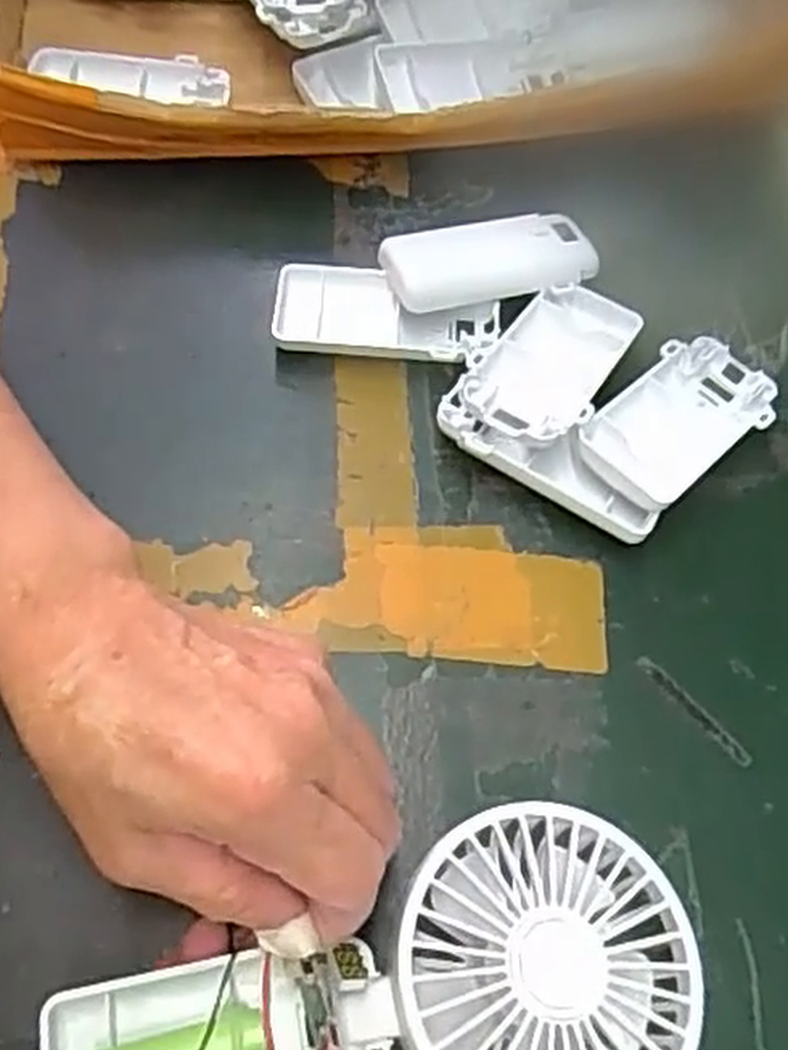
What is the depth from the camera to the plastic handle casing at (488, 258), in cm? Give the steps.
Edge pixels: (386, 279), (592, 244)
Real span across the view: about 9.3 cm
Apparent span = sqrt((592 - 386)^2 + (279 - 244)^2) = 209 px
Focal length: about 990 px
Depth = focal length * real span / apparent span = 990 * 9.3 / 209 = 44.1 cm
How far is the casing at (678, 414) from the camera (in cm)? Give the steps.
Edge pixels: (610, 488), (740, 361)
Real span across the view: about 7.5 cm
Apparent span = sqrt((740 - 610)^2 + (488 - 361)^2) = 182 px
Depth = focal length * real span / apparent span = 990 * 7.5 / 182 = 40.8 cm
